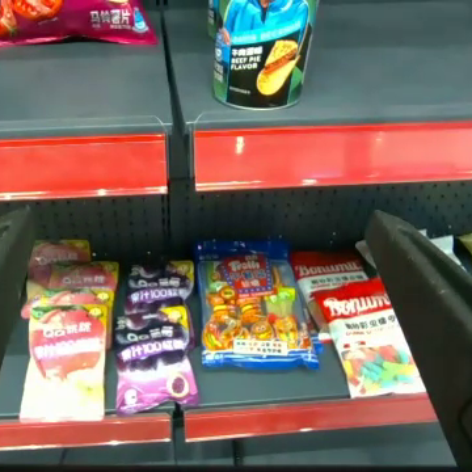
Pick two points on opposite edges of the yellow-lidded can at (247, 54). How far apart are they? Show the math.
True size ~ 6.2 cm
Endpoints: (214, 54), (307, 54)
Apparent size = 307 - 214 = 93 px
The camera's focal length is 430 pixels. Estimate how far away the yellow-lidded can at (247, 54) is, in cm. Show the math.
Depth = focal length * true size / apparent size = 430 * 6.2 / 93 = 28.7 cm
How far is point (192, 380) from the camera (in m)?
0.57
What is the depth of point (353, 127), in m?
0.28
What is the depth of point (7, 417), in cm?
55.6
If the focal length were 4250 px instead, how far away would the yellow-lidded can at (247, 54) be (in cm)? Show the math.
Depth = focal length * true size / apparent size = 4250 * 6.2 / 93 = 283.3 cm
